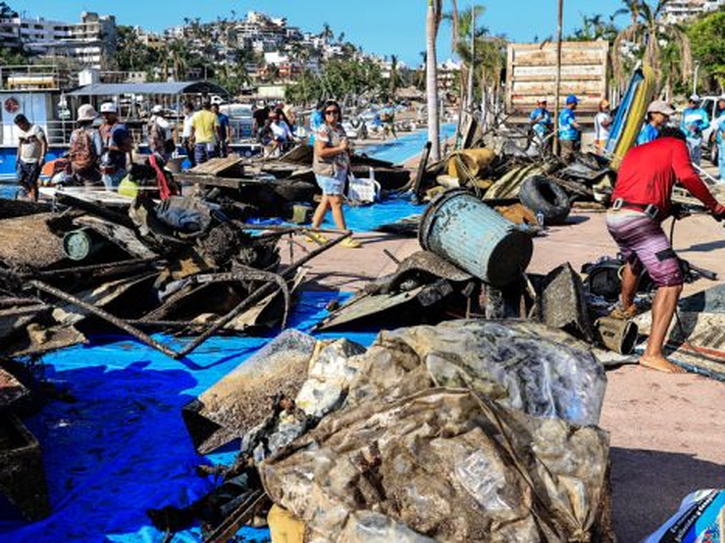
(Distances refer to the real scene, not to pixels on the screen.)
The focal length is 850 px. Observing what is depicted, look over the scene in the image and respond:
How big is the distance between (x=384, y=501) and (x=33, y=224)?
5.17 m

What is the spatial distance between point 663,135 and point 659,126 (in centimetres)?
8

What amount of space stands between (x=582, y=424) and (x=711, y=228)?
9.59 m

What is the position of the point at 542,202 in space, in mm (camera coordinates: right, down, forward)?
(2593, -1000, 12488)

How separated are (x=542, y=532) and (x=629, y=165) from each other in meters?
3.93

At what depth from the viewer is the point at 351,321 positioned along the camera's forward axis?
7058 mm

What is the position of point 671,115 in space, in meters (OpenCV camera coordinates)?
(2.44, -1.24, 6.91)

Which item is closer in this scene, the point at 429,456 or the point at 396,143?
the point at 429,456

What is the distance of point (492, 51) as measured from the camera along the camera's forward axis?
49.3m

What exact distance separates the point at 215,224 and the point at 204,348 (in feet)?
4.82

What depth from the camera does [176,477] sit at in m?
4.49

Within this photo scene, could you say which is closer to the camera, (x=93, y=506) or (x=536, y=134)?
(x=93, y=506)

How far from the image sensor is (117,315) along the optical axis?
6905 mm

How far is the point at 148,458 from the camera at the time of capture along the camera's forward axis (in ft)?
15.5

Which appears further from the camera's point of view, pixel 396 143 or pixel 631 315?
pixel 396 143

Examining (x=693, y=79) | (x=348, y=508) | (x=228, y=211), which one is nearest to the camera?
(x=348, y=508)

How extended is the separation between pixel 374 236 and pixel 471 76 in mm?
25783

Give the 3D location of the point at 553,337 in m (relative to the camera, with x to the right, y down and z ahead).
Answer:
(0.90, 0.31, 4.11)

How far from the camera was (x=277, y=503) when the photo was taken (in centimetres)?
337

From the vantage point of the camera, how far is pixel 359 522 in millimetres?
2944

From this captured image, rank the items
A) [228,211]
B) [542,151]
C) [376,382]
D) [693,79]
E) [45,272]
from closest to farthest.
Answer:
[376,382] < [45,272] < [228,211] < [542,151] < [693,79]

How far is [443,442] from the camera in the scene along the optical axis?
10.5ft

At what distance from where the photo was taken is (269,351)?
199 inches
